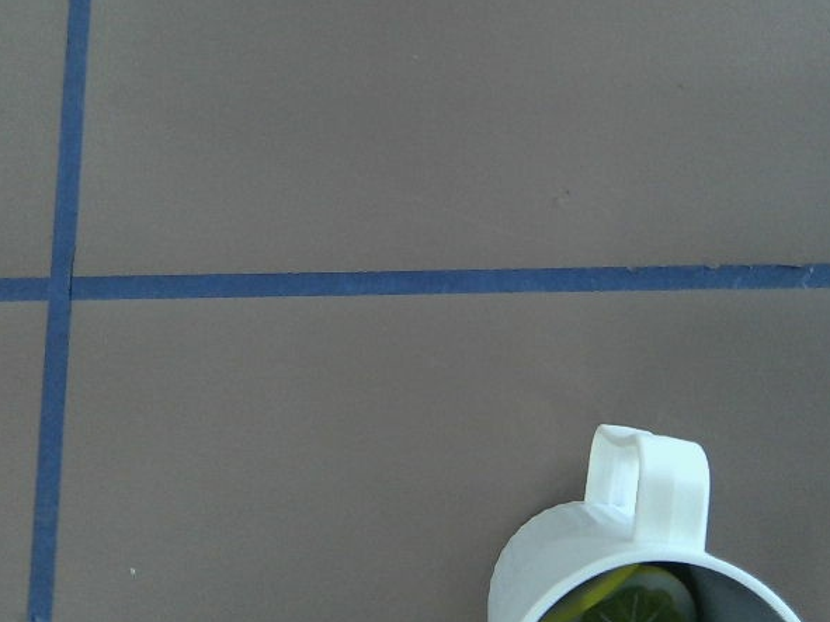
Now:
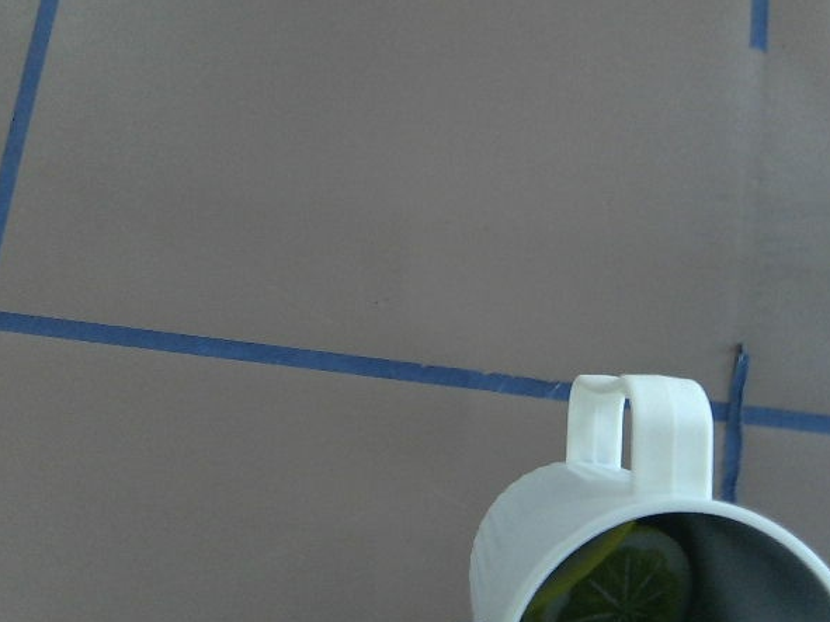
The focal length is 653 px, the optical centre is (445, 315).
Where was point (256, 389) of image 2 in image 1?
[423, 328]
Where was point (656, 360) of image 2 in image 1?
out of view
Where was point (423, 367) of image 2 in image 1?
[630, 270]
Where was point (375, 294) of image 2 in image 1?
[553, 187]
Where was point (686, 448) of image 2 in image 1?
moved
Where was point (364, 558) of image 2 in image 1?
hidden
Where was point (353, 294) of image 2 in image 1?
[524, 191]
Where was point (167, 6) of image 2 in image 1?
out of view
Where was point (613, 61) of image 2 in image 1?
out of view
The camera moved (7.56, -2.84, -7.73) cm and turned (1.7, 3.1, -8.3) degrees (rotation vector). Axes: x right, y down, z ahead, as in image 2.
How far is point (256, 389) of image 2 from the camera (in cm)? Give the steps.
Same point in image 1: (423, 328)
Lens distortion: small
Corrected for the turn = (423, 328) rotated by (-1.7, -3.1, 8.3) degrees = (385, 342)
Shift in x = 385 - 256 = 129 px
Pixels from centre = 385 - 445 = -60 px
Depth = (focal length · move right - pixels from centre · move ahead) / shift = (653 · 7.56 - (-60) · (-7.73)) / 129 = (4936.68 - 463.8) / 129 = 4472.88 / 129 = 34.7 cm
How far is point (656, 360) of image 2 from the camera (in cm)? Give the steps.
Same point in image 1: out of view, so can't triangulate
Depth ≈ 36.0 cm
